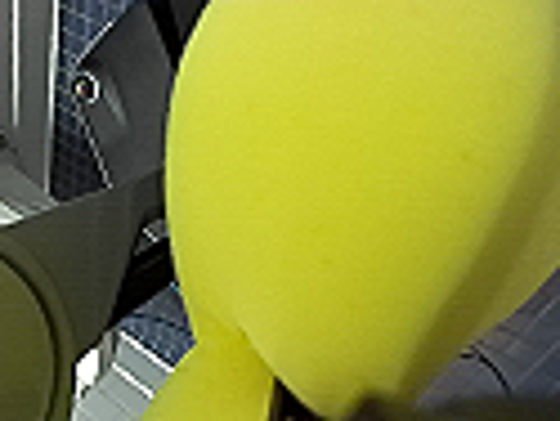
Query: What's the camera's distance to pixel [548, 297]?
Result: Around 0.657 m.
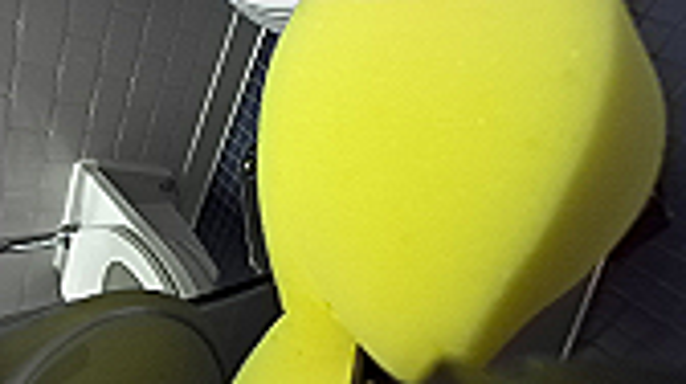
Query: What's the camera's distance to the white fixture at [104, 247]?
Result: Around 0.870 m.
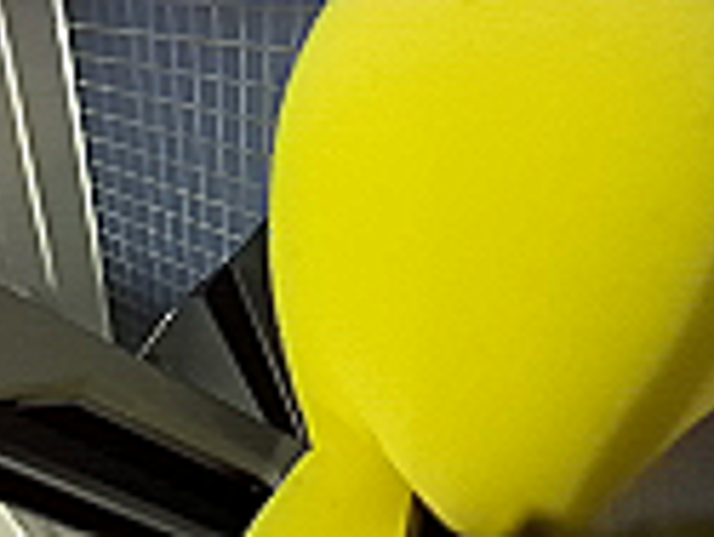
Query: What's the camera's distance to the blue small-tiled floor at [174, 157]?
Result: Around 0.862 m.
